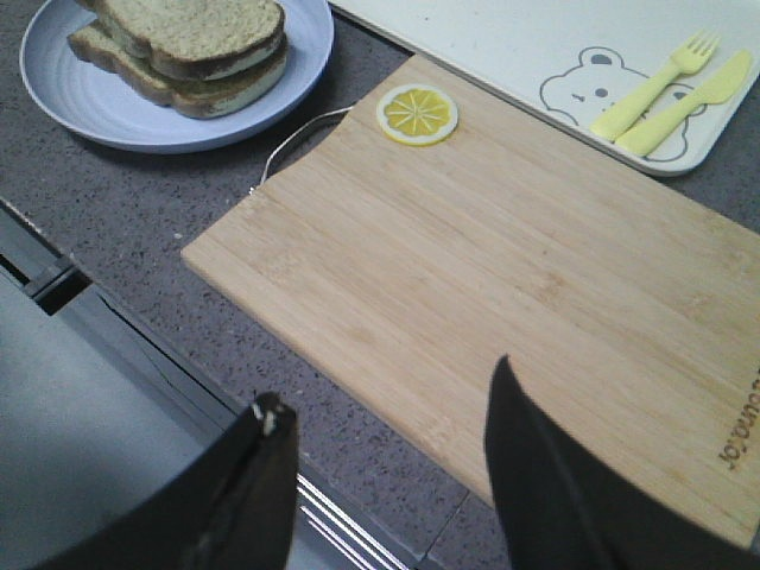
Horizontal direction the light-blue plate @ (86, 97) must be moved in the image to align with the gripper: right.
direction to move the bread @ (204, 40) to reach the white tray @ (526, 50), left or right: right
